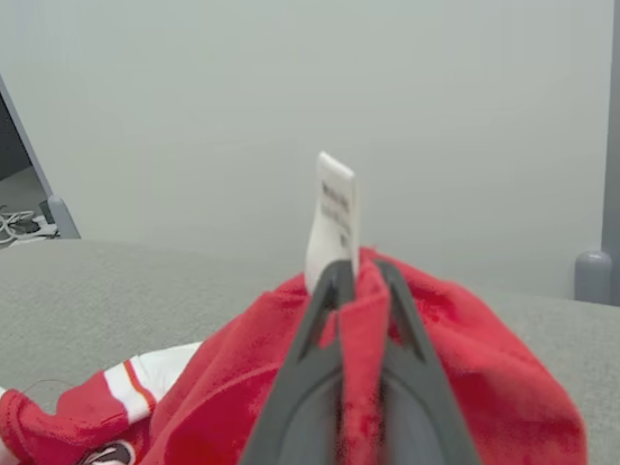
Operator: Do you think point column 426, row 179 or point column 158, row 224 is closer to the camera?
Robot: point column 426, row 179
Operator: Estimate the distance from the camera to point column 343, row 137. (Unit: inches)
Robot: 26.3
Operator: From where this photo was taken, how far away is point column 534, row 279 in inches?
Robot: 24.1
Operator: Of point column 25, row 308 and point column 148, row 138, which one is farther from the camera?
Robot: point column 148, row 138
Operator: How far would I have to move to get from point column 534, row 279 to point column 148, row 138 in a straight line in inches?
Robot: 23.6
